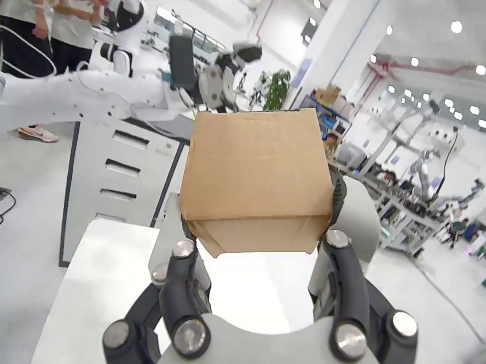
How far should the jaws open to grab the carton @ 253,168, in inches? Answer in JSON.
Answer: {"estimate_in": 2.9}
